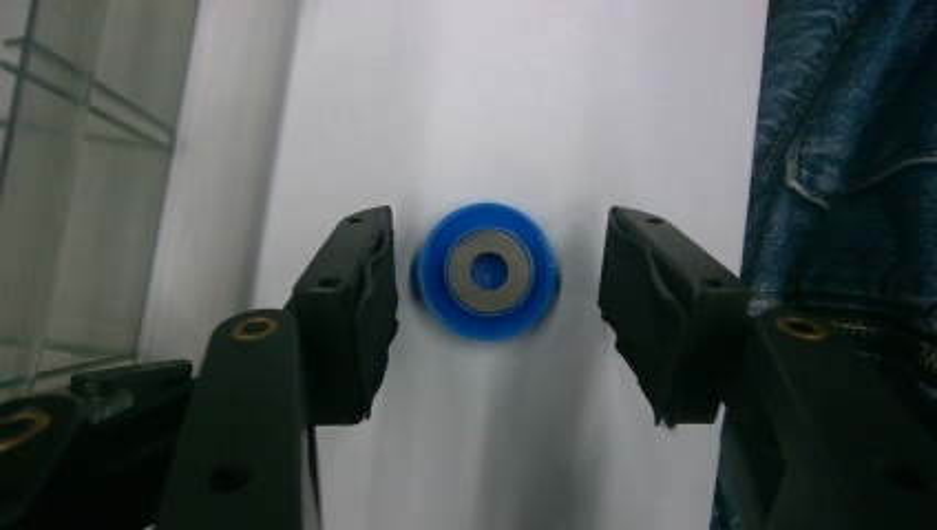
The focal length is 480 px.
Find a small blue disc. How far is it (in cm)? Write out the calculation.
Location: (487, 263)
Endpoints: (418, 271), (555, 271)
Size in the image = 555 - 418 = 137 px
Real size ≈ 3.0 cm
Distance from the camera = focal length × real size / size in the image = 480 × 3.0 / 137 = 10.5 cm
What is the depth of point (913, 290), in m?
0.125
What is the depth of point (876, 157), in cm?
15.3
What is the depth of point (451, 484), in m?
0.108
